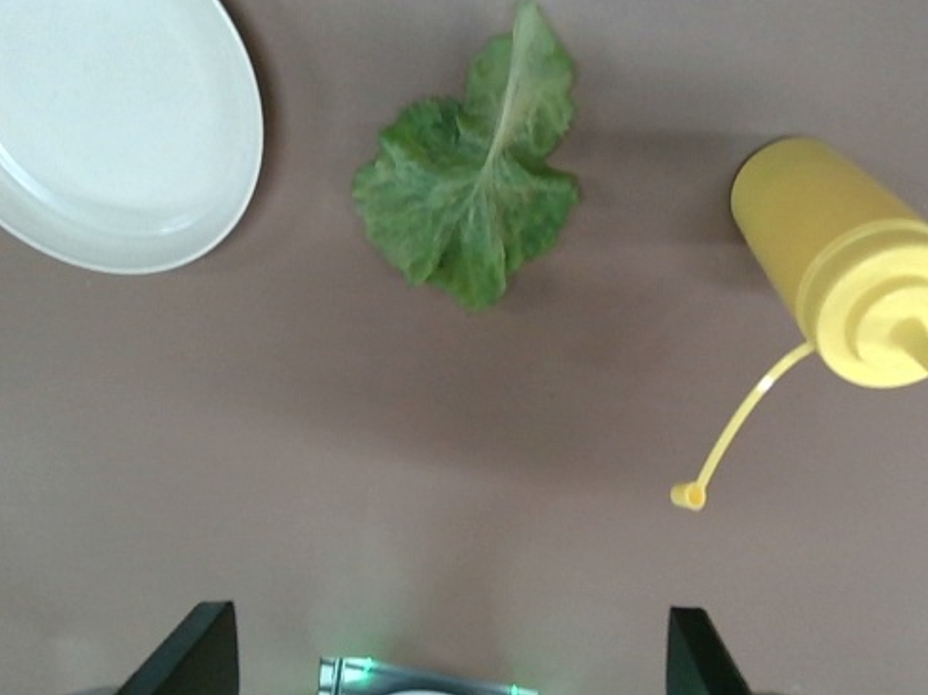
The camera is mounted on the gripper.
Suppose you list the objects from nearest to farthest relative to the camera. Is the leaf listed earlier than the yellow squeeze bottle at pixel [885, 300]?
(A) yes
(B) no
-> B
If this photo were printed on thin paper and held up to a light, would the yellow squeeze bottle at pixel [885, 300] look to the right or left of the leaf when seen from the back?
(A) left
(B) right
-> A
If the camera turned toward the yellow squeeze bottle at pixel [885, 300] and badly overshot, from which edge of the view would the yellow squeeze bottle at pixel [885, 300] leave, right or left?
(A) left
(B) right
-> A
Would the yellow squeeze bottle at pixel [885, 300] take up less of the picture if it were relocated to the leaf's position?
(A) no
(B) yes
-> B
